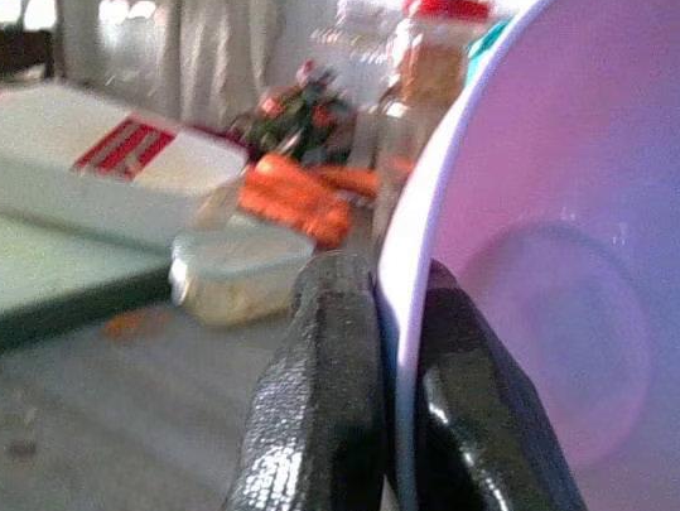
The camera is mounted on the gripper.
measured depth of point <491, 360>: 6.3cm
less depth (point <158, 410> vs point <213, 57>): point <158, 410>
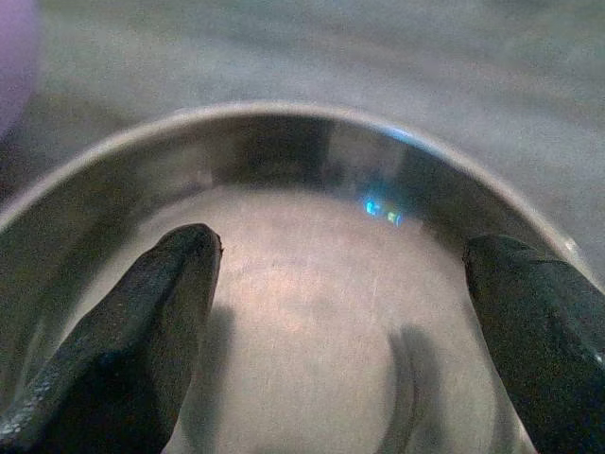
measured depth of point <596, 167>: 17.4cm
less depth (point <142, 387> vs point <397, 351>): point <142, 387>
